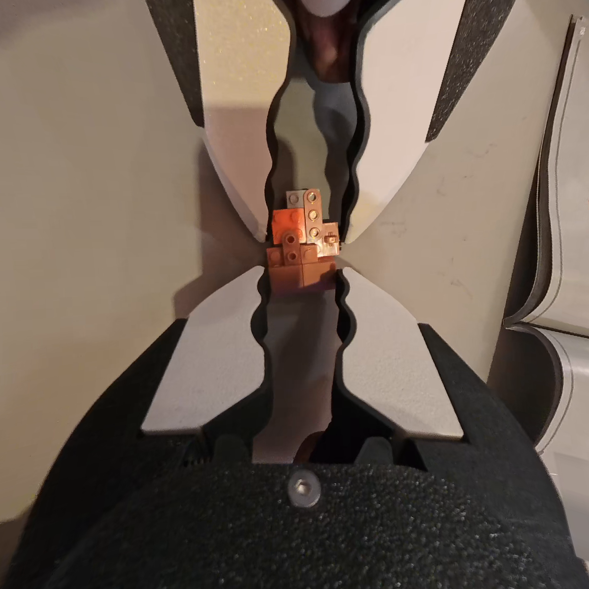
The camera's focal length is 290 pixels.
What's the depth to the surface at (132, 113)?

0.137 m

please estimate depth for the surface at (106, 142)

0.137 m

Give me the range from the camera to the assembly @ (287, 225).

0.136 m

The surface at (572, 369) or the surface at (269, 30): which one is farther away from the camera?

the surface at (572, 369)

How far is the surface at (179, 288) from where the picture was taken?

0.146 m

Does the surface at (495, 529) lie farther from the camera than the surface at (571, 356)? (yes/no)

no

